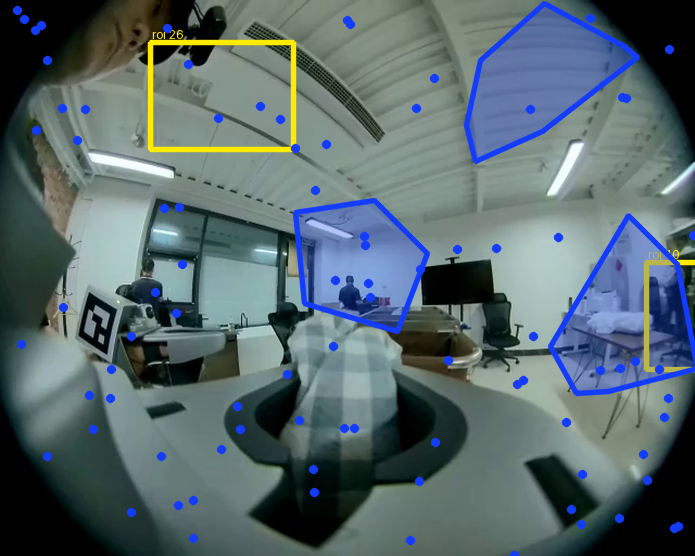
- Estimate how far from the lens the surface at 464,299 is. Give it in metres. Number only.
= 2.40
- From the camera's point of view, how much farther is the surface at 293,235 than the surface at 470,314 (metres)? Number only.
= 1.26
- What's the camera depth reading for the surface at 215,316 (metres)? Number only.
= 2.38
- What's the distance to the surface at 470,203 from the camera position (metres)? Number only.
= 2.64
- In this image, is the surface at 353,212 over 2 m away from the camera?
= yes
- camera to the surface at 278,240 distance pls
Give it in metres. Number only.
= 3.47
